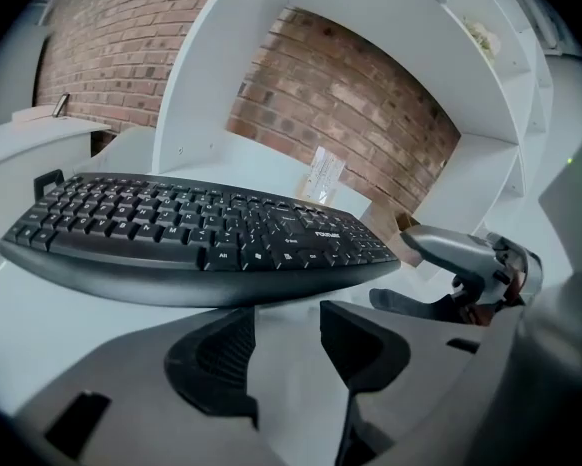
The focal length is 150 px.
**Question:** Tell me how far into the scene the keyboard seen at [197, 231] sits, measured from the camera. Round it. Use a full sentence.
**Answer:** From where the picture was taken, the keyboard seen at [197, 231] is about 10 cm away.

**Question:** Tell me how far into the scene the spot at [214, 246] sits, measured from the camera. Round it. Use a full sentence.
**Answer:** From where the picture was taken, the spot at [214, 246] is about 9 cm away.

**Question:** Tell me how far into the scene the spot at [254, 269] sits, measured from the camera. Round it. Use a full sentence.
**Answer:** From where the picture was taken, the spot at [254, 269] is about 10 cm away.

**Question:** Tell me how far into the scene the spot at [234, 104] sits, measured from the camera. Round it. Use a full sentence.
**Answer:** From where the picture was taken, the spot at [234, 104] is about 36 cm away.

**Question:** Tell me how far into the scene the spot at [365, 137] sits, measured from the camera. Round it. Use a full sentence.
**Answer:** From where the picture was taken, the spot at [365, 137] is about 42 cm away.

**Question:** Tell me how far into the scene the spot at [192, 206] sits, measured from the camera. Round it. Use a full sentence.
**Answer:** From where the picture was taken, the spot at [192, 206] is about 11 cm away.

